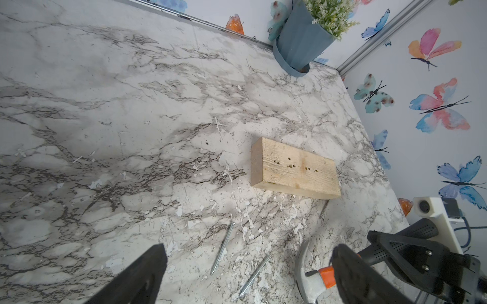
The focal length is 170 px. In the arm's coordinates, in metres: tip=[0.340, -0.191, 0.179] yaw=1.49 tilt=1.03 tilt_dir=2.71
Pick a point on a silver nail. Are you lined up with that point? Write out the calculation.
Silver nail: pixel (227, 236)
Where the gripper would land if lowered vertically: (183, 249)
Gap right in the picture: about 0.060 m
Gap up in the picture: about 0.016 m
Picture right, in the arm's axes = (cos(yaw), sin(yaw)) = (cos(1.49), sin(1.49)) = (0.081, 0.997)
Picture up, in the arm's axes = (-sin(yaw), cos(yaw)) = (-0.997, 0.081)
Move = gap right * picture right + gap up * picture up = 0.060 * (0.081, 0.997) + 0.016 * (-0.997, 0.081) = (-0.011, 0.061) m
Goal = tip + move = (0.340, -0.191) + (-0.011, 0.061) = (0.329, -0.130) m
Distance to move = sqrt((-0.011)^2 + 0.061^2) = 0.062 m
Lined up (within 0.02 m)? 0.062 >= 0.02, so no
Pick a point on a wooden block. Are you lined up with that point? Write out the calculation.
Wooden block: pixel (288, 169)
Where the gripper would land if lowered vertically: (183, 249)
Gap right in the picture: about 0.156 m
Gap up in the picture: about 0.121 m
Picture right, in the arm's axes = (cos(yaw), sin(yaw)) = (cos(1.49), sin(1.49)) = (0.081, 0.997)
Picture up, in the arm's axes = (-sin(yaw), cos(yaw)) = (-0.997, 0.081)
Move = gap right * picture right + gap up * picture up = 0.156 * (0.081, 0.997) + 0.121 * (-0.997, 0.081) = (-0.108, 0.165) m
Goal = tip + move = (0.340, -0.191) + (-0.108, 0.165) = (0.232, -0.026) m
Distance to move = sqrt((-0.108)^2 + 0.165^2) = 0.197 m
Lined up (within 0.02 m)? 0.197 >= 0.02, so no
